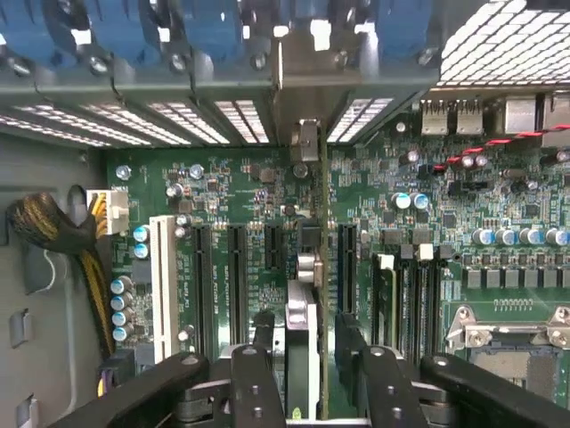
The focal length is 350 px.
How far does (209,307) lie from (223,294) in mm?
11

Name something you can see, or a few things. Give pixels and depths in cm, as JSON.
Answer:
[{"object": "motherboard", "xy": [499, 204], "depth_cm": 19.5}, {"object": "gpu", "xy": [303, 339], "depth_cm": 12.7}]

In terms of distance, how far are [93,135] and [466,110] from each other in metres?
0.180

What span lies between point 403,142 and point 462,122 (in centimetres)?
3.1

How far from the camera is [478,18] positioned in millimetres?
95

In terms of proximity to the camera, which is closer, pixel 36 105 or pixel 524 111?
pixel 36 105

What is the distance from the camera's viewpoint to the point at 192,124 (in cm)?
13.4

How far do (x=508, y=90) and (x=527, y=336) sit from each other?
13.6 cm

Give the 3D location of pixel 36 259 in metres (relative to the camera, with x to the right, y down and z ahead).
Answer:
(-0.109, 0.018, 0.152)

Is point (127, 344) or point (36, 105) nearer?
point (36, 105)

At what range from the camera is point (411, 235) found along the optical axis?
0.632 feet

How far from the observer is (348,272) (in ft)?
0.640

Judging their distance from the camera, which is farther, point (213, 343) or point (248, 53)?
point (213, 343)

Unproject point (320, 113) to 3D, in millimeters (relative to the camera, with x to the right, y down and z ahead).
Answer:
(12, -36, 119)

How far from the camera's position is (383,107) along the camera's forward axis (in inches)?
4.43

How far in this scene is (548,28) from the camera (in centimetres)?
10.4

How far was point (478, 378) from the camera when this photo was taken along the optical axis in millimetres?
90

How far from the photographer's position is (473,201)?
0.195 m
